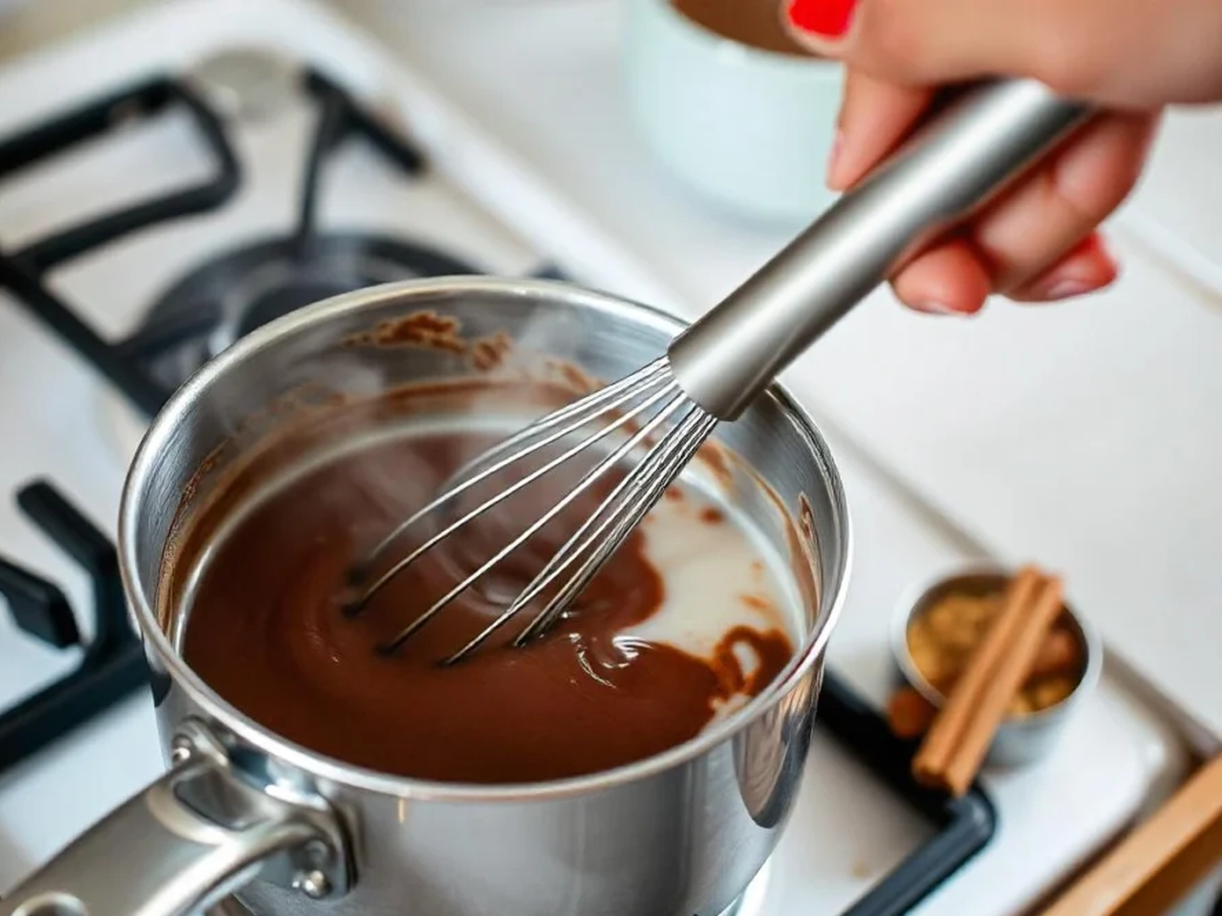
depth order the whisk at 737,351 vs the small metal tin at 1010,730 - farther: the small metal tin
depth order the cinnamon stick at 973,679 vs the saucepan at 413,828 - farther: the cinnamon stick
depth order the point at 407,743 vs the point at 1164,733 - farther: the point at 1164,733
